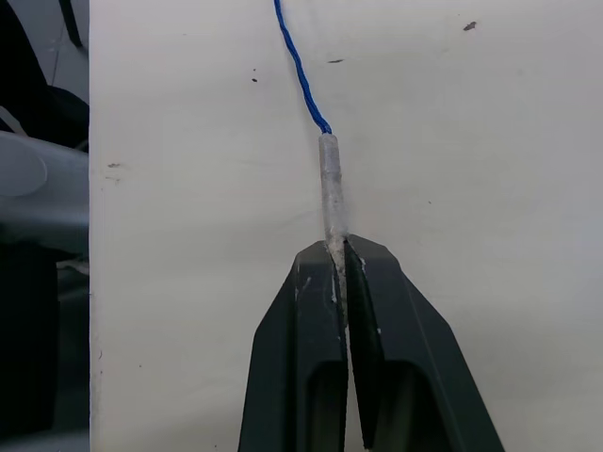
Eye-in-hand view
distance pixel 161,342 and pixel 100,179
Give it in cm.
about 6.5 cm
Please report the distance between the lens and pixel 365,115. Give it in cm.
about 13.8 cm
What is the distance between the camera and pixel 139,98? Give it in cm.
about 14.8 cm
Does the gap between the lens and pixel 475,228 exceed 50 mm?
yes
